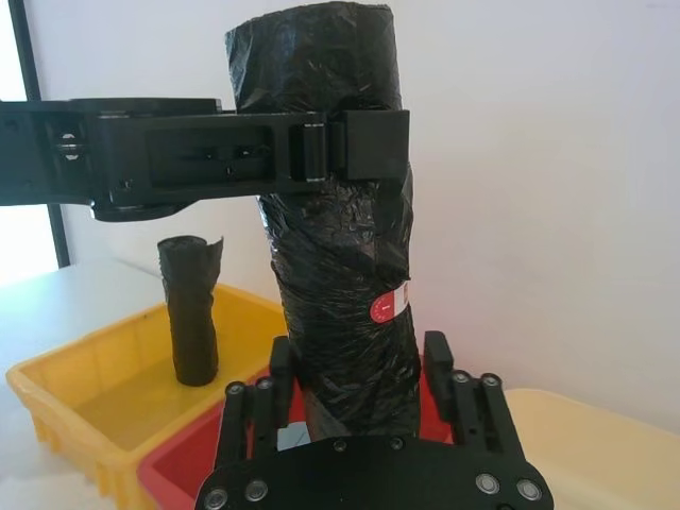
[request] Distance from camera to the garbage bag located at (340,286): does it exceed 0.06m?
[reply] yes
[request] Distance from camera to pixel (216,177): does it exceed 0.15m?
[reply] no
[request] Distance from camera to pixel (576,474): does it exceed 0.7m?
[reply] no
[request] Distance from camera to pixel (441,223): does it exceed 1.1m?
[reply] no
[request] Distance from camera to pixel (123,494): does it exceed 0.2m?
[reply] yes
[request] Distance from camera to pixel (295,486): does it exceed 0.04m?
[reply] yes
